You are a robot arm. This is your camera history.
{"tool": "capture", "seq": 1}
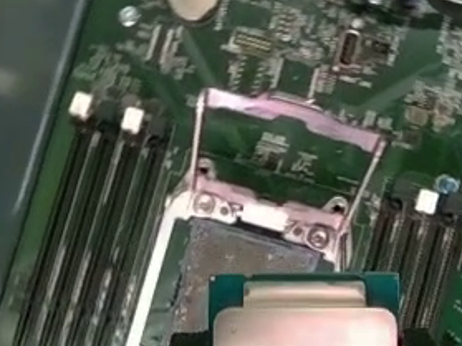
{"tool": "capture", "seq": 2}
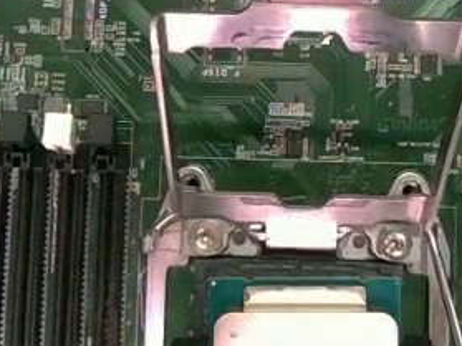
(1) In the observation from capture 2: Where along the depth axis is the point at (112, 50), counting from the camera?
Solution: About 7 in
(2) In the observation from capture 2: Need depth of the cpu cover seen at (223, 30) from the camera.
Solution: About 7 in
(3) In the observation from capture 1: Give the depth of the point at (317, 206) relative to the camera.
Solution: About 10 in
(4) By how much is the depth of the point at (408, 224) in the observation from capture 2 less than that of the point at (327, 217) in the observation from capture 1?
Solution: 4 in
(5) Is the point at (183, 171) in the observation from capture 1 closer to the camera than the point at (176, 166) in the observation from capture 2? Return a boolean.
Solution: False
